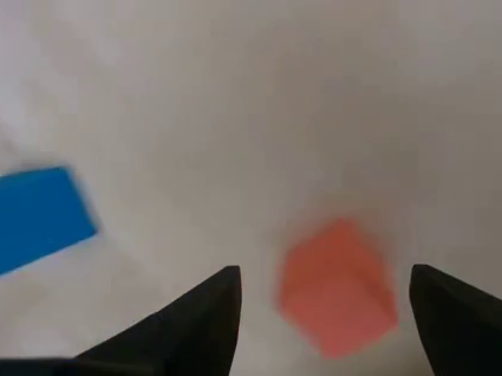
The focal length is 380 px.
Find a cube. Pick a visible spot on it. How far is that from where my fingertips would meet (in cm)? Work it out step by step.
Where the fingertips would meet: pixel (324, 279), depth: about 10.9 cm
Cube: pixel (336, 285), depth: about 11.8 cm
Ahead = object depth - fingertip depth = 11.8 - 10.9 = 0.9 cm
Right of the fingertips: about 0.5 cm
Down from the fingertips: about 0.3 cm
Distance = sqrt(ahead^2 + right^2 + down^2) = sqrt(0.9^2 + 0.5^2 + 0.3^2) = 1.1 cm
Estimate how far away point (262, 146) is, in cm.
12.4
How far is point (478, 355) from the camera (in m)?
0.074
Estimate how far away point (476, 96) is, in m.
0.109
